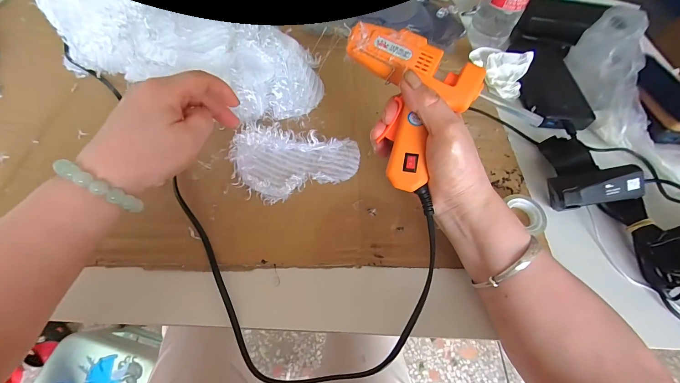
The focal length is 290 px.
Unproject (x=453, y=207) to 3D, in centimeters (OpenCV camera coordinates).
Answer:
(9.2, 1.3, 23.6)

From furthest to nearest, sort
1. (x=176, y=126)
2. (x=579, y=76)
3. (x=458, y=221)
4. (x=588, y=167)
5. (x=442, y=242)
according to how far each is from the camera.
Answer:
(x=579, y=76)
(x=588, y=167)
(x=442, y=242)
(x=458, y=221)
(x=176, y=126)

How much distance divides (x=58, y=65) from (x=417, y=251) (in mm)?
504

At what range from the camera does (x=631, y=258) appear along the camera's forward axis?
0.953 feet

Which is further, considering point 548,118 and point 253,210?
point 548,118

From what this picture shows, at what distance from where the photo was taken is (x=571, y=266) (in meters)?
0.339

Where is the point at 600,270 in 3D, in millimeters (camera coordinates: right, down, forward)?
(273, 82, 305)

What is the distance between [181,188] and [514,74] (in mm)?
448

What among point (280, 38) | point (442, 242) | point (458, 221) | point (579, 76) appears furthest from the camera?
point (579, 76)

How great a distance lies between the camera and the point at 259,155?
1.026ft

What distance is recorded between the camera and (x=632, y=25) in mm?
390

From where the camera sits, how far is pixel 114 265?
0.864ft

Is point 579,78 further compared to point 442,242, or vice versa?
point 579,78

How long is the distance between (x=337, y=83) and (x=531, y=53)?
27.2 centimetres

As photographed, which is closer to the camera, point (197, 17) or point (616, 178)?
point (616, 178)

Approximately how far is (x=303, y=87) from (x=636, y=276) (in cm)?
40.3

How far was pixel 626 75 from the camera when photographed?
35.1 centimetres

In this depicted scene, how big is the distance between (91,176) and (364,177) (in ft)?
0.749

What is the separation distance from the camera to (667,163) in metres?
0.339

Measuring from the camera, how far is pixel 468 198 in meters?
0.226

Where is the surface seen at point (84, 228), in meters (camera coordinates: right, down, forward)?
(-0.164, 0.024, 0.187)

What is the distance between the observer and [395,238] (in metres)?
0.285

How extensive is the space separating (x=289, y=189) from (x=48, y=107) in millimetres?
314
